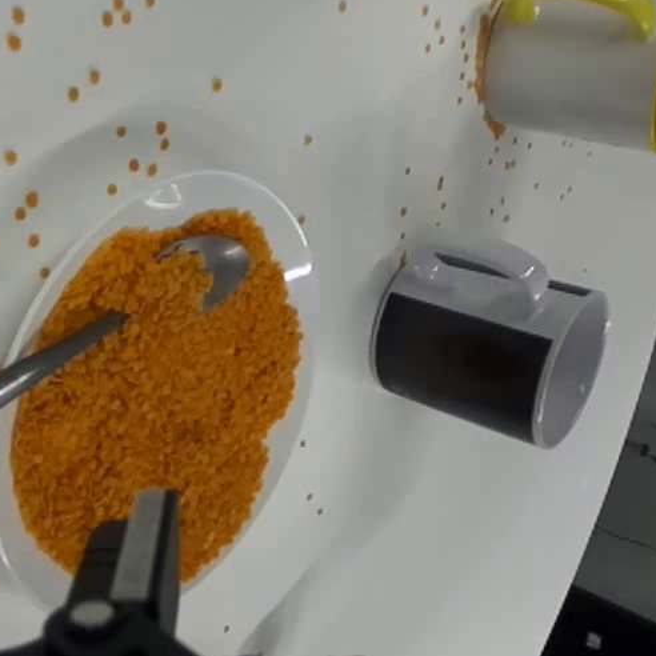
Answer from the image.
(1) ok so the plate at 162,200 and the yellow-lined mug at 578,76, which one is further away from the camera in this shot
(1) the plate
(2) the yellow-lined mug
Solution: 2
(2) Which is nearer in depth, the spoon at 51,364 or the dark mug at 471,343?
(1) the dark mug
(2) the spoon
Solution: 2
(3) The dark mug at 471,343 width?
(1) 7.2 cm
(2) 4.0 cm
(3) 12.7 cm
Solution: 3
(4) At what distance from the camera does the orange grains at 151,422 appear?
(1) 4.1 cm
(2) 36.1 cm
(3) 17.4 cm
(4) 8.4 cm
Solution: 2
